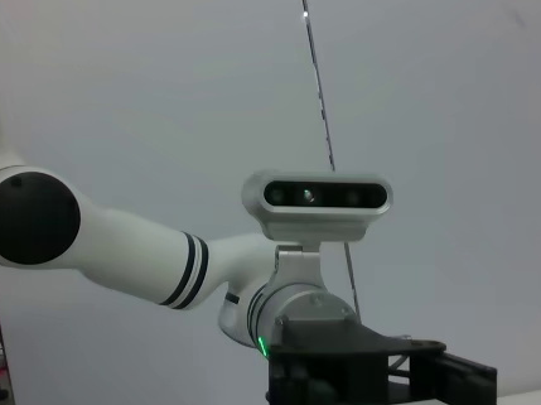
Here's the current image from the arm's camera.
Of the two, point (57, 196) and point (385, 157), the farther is point (385, 157).
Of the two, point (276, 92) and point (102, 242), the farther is point (276, 92).
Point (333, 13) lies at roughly 79.1 cm from the camera.
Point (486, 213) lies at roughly 80.8 cm from the camera.
